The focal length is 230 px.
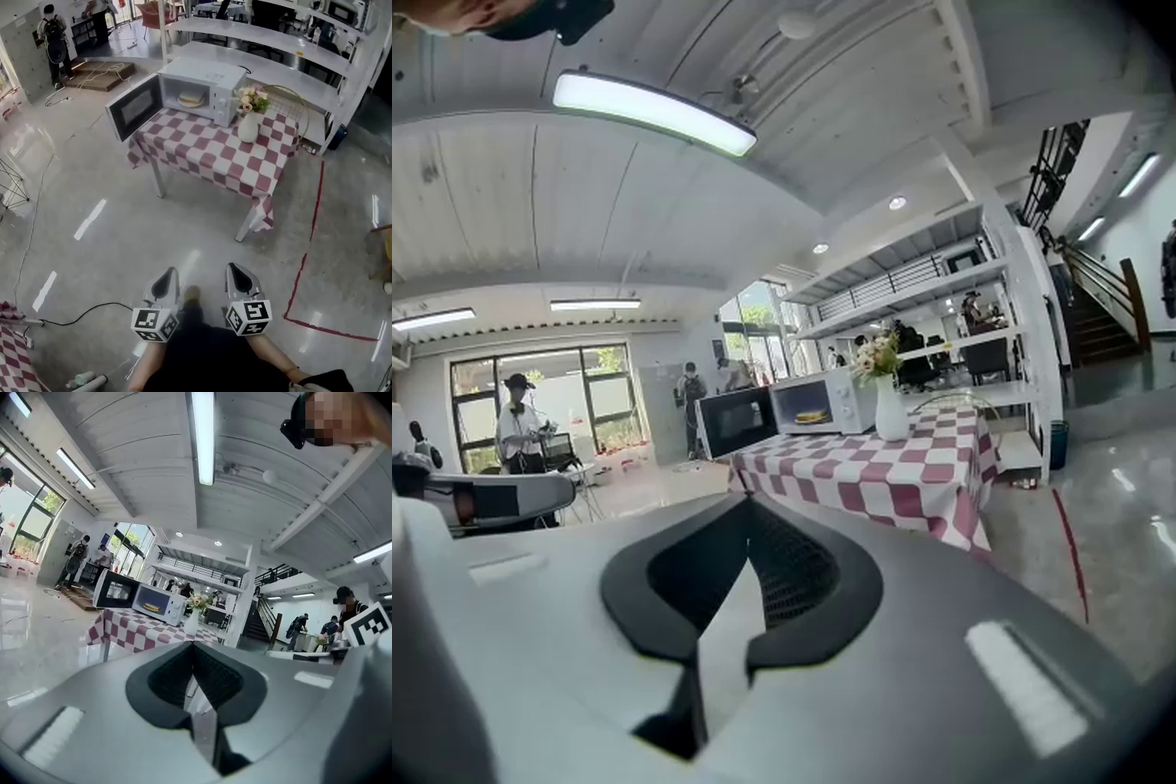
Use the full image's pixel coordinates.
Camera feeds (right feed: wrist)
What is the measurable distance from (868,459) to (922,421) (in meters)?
0.351

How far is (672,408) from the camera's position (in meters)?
3.854

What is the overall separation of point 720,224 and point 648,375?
9.240ft

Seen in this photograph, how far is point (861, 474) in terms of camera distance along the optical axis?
529 millimetres

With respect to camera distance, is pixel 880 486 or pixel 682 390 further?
pixel 682 390

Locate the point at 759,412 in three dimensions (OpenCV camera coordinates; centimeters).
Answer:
(-11.2, 9.3, 103.2)

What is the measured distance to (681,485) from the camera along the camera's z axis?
2674 mm

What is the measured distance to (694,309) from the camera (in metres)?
4.205

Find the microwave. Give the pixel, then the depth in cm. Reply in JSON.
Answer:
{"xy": [818, 403], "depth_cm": 95.8}

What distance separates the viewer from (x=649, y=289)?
3.034 meters

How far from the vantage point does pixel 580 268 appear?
1.910 meters

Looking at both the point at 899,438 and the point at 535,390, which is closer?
the point at 899,438

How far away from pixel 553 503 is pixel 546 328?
492.7cm

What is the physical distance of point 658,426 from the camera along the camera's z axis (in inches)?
143.89

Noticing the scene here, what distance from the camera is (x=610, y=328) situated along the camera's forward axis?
3.588m

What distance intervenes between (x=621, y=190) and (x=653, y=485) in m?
3.386

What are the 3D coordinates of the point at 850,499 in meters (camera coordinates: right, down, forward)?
(0.170, 0.268, 0.552)
